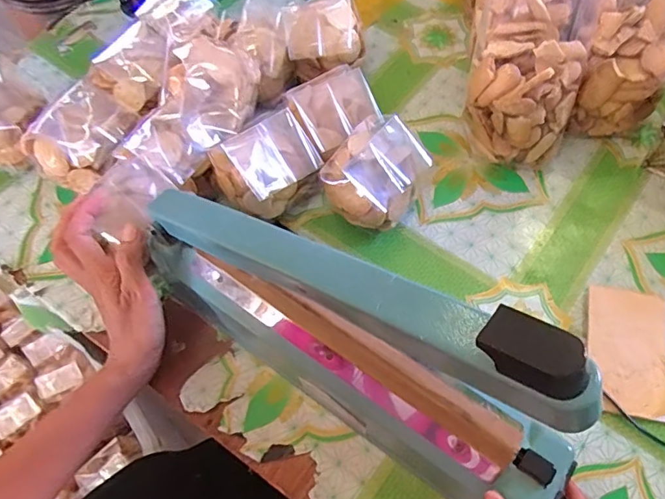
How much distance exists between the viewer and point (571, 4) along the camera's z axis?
500mm

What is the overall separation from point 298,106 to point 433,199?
173mm

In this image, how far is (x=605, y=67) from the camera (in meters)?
0.472

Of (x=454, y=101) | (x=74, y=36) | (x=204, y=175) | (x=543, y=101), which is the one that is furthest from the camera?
(x=74, y=36)

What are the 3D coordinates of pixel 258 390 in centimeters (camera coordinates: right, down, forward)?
(-6.2, 12.7, 46.4)

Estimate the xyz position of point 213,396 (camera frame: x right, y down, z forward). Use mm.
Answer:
(-100, 130, 466)

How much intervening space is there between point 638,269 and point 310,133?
1.211 ft

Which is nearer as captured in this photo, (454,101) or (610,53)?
(610,53)

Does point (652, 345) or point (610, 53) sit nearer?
point (652, 345)

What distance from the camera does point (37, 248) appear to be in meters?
0.588

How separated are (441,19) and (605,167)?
0.306 m

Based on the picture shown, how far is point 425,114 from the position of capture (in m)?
0.613

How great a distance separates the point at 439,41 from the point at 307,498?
560 millimetres

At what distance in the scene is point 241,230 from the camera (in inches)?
14.72

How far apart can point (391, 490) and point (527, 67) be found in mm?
413

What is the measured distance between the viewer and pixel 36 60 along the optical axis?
0.733m

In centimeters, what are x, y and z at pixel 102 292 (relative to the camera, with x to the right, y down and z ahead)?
(-18.2, 3.6, 45.3)

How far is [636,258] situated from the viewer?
47.0 cm

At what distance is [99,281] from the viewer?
454 millimetres

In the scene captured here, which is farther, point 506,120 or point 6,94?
point 6,94

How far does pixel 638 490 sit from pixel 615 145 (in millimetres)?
369

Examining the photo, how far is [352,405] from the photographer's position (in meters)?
0.414

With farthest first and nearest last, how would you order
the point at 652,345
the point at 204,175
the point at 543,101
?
the point at 204,175 > the point at 543,101 > the point at 652,345
